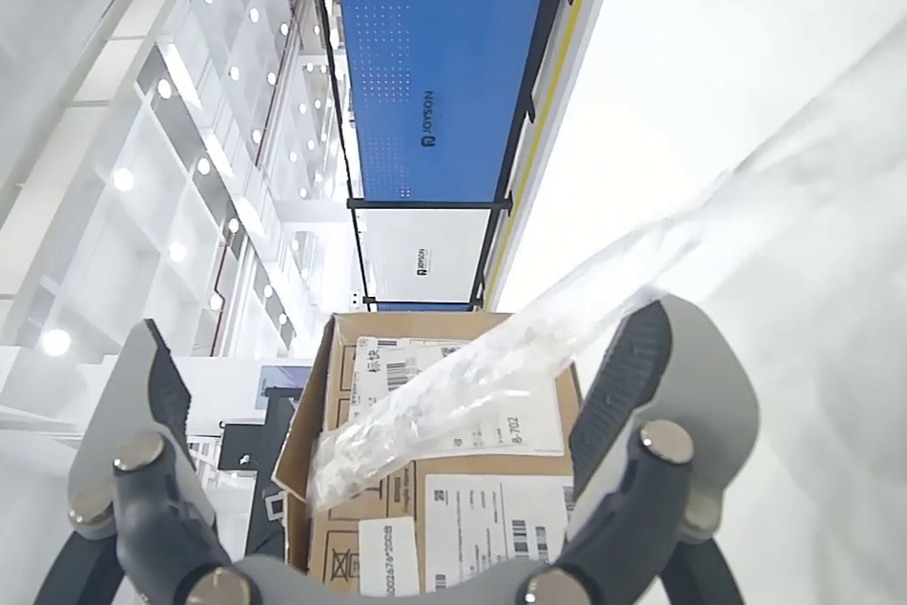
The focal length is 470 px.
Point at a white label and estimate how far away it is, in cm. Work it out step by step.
Location: (387, 542)
Edges: (360, 557), (417, 556)
Size in pixels = sqrt((417 - 360)^2 + (557 - 556)^2) = 57 px
True size: about 2.9 cm
Depth = focal length * true size / size in pixels = 470 * 2.9 / 57 = 23.9 cm
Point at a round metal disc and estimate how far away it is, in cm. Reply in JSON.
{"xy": [667, 440], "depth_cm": 7.2}
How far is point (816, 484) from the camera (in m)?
0.114
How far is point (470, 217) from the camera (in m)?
2.810
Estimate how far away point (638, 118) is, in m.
0.210
